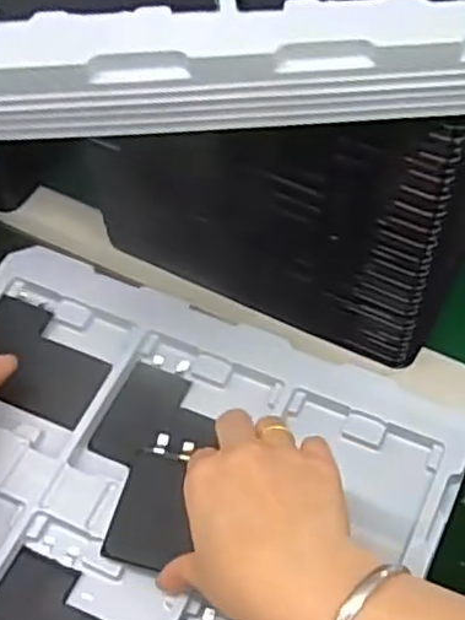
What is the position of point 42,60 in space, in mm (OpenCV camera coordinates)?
(-70, -90, 302)

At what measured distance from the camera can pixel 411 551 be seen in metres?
0.39

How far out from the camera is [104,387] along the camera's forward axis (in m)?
0.46

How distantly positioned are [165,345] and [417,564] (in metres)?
0.20

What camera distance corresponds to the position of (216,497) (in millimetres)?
325

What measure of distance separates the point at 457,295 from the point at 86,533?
28.3 cm

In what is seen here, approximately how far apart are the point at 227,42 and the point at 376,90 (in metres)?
0.06

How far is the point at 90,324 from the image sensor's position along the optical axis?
49.2 cm

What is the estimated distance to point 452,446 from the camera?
0.43 m

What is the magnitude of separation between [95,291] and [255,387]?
0.13 meters

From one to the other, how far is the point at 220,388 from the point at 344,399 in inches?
2.96

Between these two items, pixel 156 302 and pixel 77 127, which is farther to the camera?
pixel 156 302

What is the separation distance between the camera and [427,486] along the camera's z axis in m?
0.41

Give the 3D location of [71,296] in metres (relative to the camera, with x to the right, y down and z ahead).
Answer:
(-0.103, -0.006, 0.504)

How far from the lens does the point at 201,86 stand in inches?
12.18

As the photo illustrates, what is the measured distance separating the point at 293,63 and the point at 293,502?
0.565 ft

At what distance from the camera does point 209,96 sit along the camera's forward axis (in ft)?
1.03

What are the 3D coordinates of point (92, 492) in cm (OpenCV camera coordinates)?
(-7.7, 10.3, 41.9)

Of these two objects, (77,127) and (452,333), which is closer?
(77,127)

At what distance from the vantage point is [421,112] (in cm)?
32.2
